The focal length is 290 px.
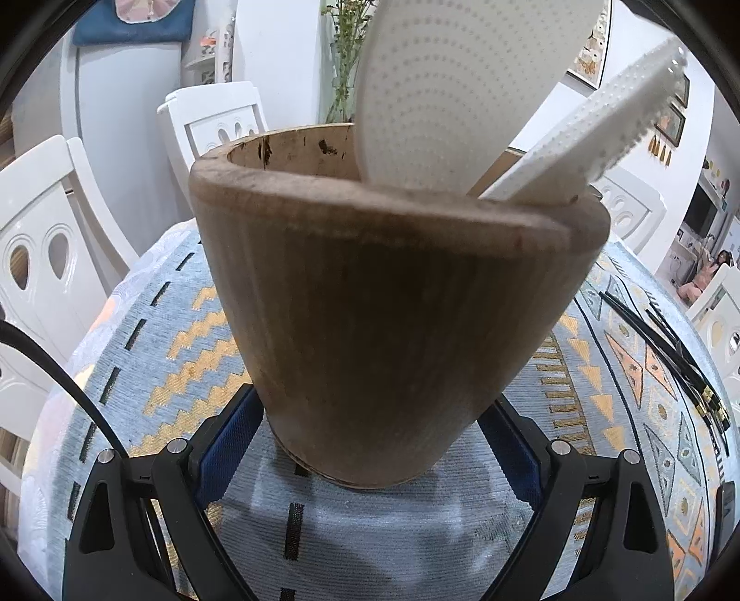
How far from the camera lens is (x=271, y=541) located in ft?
0.305

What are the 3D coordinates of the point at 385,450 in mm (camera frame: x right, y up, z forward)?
(5, -40, 77)

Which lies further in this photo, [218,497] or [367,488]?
[367,488]

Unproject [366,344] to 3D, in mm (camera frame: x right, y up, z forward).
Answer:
(0, -5, 46)

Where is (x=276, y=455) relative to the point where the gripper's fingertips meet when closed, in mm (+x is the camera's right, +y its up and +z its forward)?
(-44, -36, -7)

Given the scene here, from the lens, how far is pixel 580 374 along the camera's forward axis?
0.562 feet

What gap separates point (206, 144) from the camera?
1.232 ft

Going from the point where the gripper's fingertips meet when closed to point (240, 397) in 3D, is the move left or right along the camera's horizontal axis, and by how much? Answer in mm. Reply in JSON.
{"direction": "left", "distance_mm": 47}

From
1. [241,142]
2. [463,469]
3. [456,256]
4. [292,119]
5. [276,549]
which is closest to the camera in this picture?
[456,256]

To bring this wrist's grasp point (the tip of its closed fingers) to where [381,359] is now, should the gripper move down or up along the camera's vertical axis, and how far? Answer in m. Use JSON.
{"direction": "up", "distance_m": 0.027}

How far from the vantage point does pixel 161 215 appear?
834 mm

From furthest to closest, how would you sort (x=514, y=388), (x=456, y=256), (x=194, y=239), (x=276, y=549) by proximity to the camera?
1. (x=194, y=239)
2. (x=514, y=388)
3. (x=276, y=549)
4. (x=456, y=256)

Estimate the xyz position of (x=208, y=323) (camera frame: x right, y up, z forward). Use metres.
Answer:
(-0.108, -0.008, 0.176)

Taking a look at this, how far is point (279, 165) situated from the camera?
86 mm

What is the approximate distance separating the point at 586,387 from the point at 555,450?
0.486ft

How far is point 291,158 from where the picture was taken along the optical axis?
0.088 metres

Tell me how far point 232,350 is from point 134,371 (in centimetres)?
7.5

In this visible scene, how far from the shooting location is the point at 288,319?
0.151 feet

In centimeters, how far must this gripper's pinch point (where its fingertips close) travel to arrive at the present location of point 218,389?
8.7

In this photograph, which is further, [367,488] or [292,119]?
[292,119]

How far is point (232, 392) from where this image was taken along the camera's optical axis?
0.475ft

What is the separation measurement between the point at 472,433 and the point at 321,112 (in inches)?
36.20

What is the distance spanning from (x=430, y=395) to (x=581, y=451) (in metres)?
0.159

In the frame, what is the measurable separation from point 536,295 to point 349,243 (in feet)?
0.098

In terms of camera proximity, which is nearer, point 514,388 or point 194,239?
point 514,388

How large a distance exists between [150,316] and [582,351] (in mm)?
345

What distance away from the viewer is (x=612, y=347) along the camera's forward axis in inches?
7.75
